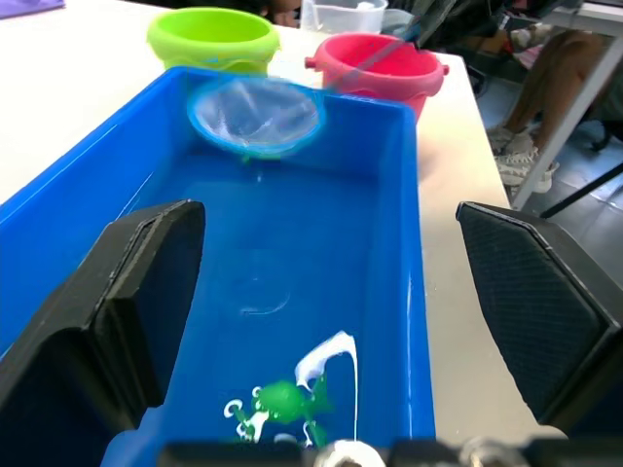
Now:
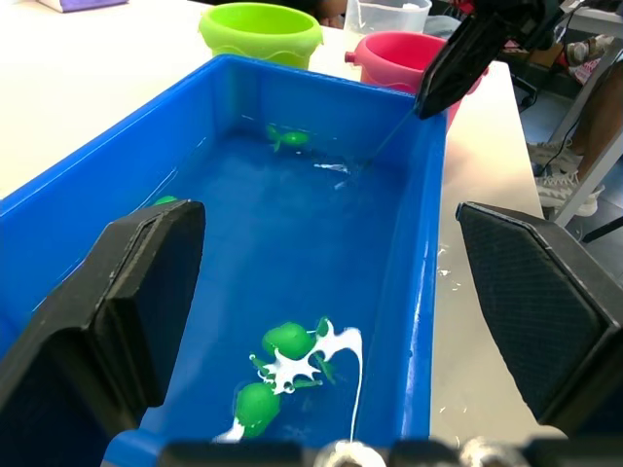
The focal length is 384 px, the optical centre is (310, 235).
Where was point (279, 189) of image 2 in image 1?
[250, 207]
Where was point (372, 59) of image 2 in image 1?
[333, 65]
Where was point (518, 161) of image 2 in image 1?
[483, 155]
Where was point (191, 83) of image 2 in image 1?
[145, 102]
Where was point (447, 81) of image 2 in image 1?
moved
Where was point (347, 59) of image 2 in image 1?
[307, 65]
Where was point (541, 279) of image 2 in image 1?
on the gripper
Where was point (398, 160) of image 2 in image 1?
[369, 166]
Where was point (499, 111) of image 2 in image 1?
[460, 105]
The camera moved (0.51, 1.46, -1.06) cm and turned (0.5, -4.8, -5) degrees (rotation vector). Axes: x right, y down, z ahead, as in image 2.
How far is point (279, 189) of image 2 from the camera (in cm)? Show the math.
In image 1: (250, 207)
Lens distortion: small
With the camera's turn undone = (250, 207) rotated by (-0.5, 4.8, 5) degrees = (285, 207)
Parallax in y = 207 - 189 = 18 px
Pixels from centre = 207 - 235 = -28 px
Depth = (focal length * move down - pixels from centre * move ahead) / parallax = (384 * 1.46 - (-28) * (-1.06)) / 18 = (560.64 - 29.68) / 18 = 530.96 / 18 = 29.5 cm
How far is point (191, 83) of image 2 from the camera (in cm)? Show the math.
In image 1: (145, 102)
Lens distortion: small
With the camera's turn undone = (145, 102) rotated by (-0.5, 4.8, 5) degrees = (194, 98)
Parallax in y = 98 - 83 = 15 px
Pixels from centre = 98 - 235 = -137 px
Depth = (focal length * move down - pixels from centre * move ahead) / parallax = (384 * 1.46 - (-137) * (-1.06)) / 15 = (560.64 - 145.22) / 15 = 415.42 / 15 = 27.7 cm
